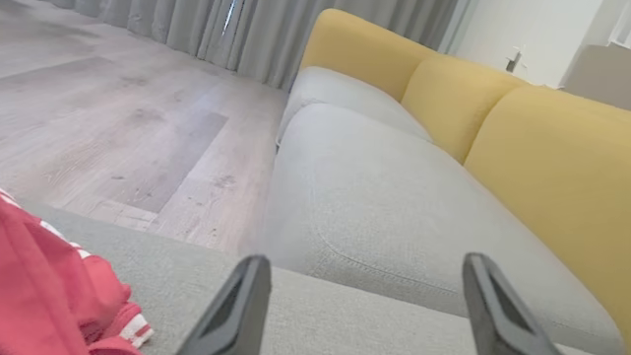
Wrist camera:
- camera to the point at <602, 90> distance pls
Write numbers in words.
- One hundred fifty-nine centimetres
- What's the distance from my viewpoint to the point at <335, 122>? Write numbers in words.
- One hundred thirty-three centimetres
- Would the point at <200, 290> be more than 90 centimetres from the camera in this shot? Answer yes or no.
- No
